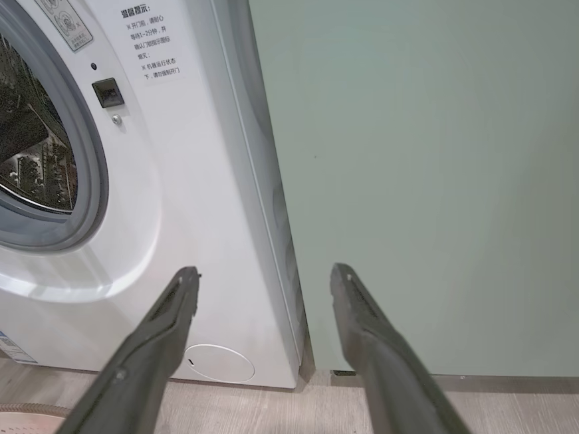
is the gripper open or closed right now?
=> it's open, with a wide gap between the fingers.
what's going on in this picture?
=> two dark gripper fingers point toward a white front-loading washing machine standing next to a plain pale green panel on a wood-look floor.
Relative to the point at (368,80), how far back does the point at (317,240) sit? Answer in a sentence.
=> How much farther the point at (317,240) is than the point at (368,80) from the camera: 8.8 cm.
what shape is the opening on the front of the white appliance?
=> round
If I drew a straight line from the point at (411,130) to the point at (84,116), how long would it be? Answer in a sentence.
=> The actual distance between the point at (411,130) and the point at (84,116) is close to 28.3 cm.
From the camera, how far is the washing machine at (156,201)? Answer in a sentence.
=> The z-distance from the camera to the washing machine at (156,201) is 31.3 cm.
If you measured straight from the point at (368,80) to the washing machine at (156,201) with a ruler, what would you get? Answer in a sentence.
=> distance from the point at (368,80) to the washing machine at (156,201) is roughly 21.9 cm
